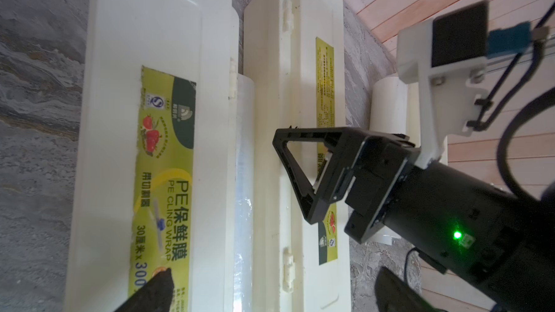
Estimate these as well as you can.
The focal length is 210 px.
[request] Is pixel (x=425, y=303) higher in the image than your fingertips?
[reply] No
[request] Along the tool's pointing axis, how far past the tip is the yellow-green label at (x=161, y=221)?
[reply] 2.5 cm
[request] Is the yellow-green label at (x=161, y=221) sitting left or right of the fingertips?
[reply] Left
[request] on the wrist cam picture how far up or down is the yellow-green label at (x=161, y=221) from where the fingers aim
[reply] Up 0.9 cm
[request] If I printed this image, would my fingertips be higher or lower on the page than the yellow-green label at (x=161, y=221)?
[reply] Lower
